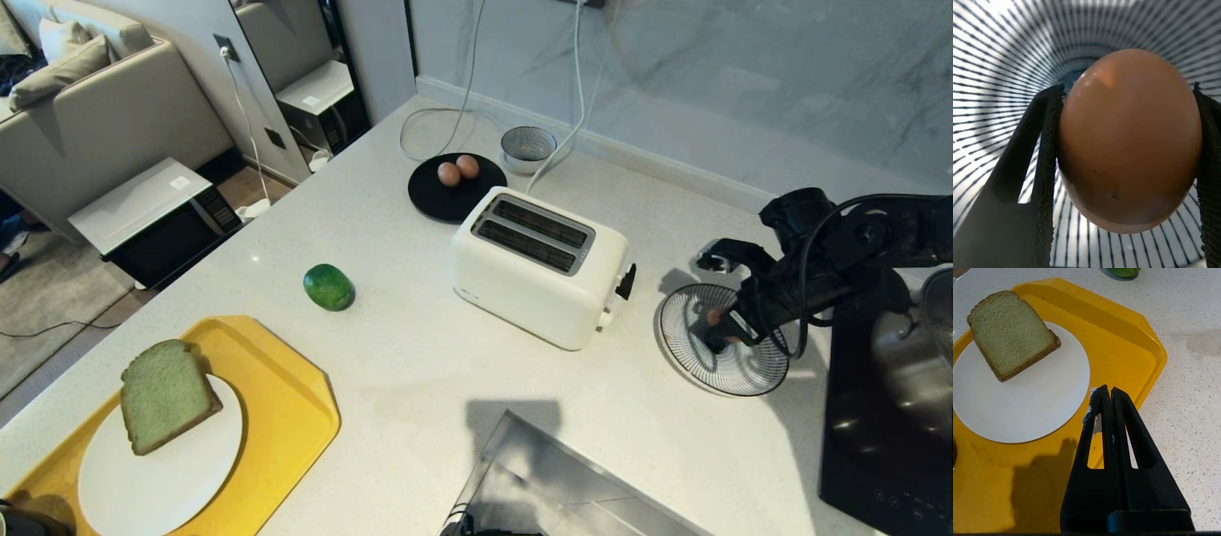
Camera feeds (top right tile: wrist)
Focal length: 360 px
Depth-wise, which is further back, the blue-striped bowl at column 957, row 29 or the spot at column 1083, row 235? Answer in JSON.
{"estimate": "spot at column 1083, row 235"}
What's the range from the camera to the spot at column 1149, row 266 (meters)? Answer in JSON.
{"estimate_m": 0.172}
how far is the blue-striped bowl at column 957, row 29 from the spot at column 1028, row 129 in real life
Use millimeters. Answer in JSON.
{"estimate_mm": 54}
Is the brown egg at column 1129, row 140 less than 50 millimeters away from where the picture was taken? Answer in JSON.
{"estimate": false}
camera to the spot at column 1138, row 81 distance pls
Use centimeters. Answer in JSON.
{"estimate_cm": 9.9}
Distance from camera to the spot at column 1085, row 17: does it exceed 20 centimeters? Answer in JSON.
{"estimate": false}
